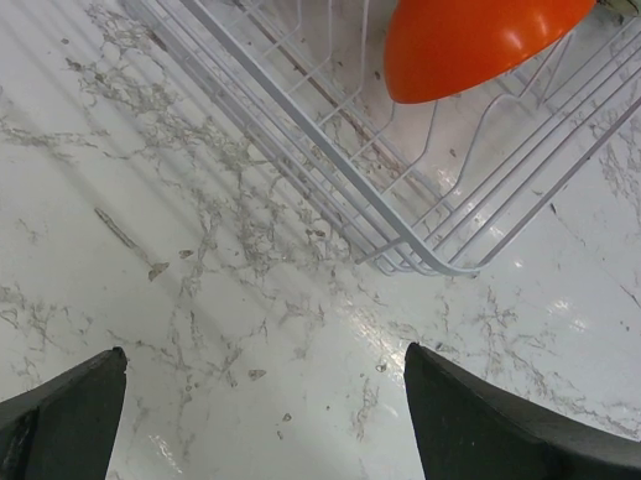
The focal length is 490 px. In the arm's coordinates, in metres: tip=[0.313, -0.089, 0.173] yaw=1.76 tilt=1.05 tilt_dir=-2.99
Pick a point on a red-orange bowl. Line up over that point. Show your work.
Red-orange bowl: pixel (448, 46)
Going straight down, the gripper lands at: (248, 371)
Gap right in the image: about 0.095 m
Gap up in the image: about 0.157 m
Image right, in the arm's axes = (cos(yaw), sin(yaw)) = (cos(1.76), sin(1.76)) = (-0.188, 0.982)
Image up, in the arm's axes = (-sin(yaw), cos(yaw)) = (-0.982, -0.188)
Move = gap right * image right + gap up * image up = 0.095 * (-0.188, 0.982) + 0.157 * (-0.982, -0.188) = (-0.172, 0.064) m
Target = tip + move = (0.313, -0.089) + (-0.172, 0.064) = (0.141, -0.025) m
Distance to move = sqrt((-0.172)^2 + 0.064^2) = 0.184 m
Lined up before moving (within 0.02 m)? 0.184 >= 0.02, so no
